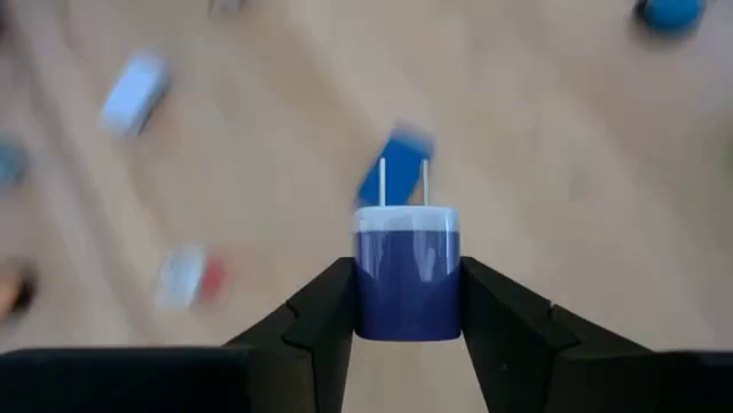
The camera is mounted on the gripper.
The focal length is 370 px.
<question>From this vantage point, how far off is the small blue plug block at (407, 270) (cm)? Roughly is fine.</question>
<answer>~9 cm.</answer>
<question>How far do you reckon the point at (388, 369) is from the small blue plug block at (407, 270) (cm)? Roughly is fine.</question>
<answer>~20 cm.</answer>
<question>Distance of the point at (176, 336) relative to the point at (4, 77) (cm)? Roughly is fine.</question>
<answer>~32 cm.</answer>
<question>is the point at (277, 124) behind the point at (412, 177) depth-wise</question>
<answer>Yes.</answer>
<question>Seen from the camera, which is farther off, the point at (218, 165) or the point at (4, 77)?</question>
<answer>The point at (4, 77).</answer>
<question>How far back from the lens is the point at (312, 195) (cm)? Roughly is fine.</question>
<answer>~30 cm.</answer>
<question>Camera distance of the point at (388, 369) (cm)? Roughly is fine.</question>
<answer>~27 cm.</answer>
